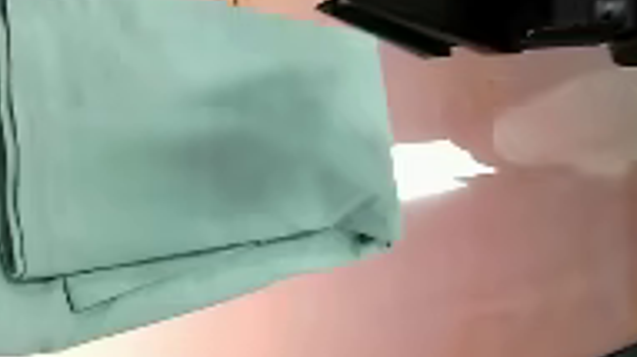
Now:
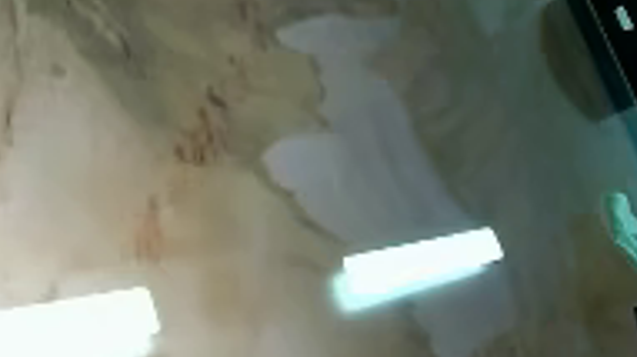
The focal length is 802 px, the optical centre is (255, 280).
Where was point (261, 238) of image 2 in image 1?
[307, 119]
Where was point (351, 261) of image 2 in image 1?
[397, 153]
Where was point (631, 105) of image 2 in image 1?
out of view
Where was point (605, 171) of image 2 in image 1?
out of view
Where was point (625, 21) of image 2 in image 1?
out of view
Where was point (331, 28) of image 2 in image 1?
out of view
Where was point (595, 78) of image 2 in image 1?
out of view
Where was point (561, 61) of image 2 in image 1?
out of view
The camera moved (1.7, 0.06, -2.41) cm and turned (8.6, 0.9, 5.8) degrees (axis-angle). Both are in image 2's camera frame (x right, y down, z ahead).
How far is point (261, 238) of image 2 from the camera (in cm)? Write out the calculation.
Same point in image 1: (307, 119)
Lens distortion: small
Without the rotation = (307, 119) rotated by (-8.6, -0.9, -5.8) degrees = (283, 238)
Parallax in x = 283 - 261 = 22 px
Pixels from centre = 283 - 255 = 28 px
Depth = (focal length × move right - pixels from centre × move ahead) / parallax = (802 × 1.7 - 28 × (-2.41)) / 22 = (1363.4 - (-67.48)) / 22 = 1430.88 / 22 = 65.0 cm
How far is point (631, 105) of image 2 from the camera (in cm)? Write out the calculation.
Same point in image 1: out of view, so can't triangulate
Estimated depth ≈ 112.6 cm
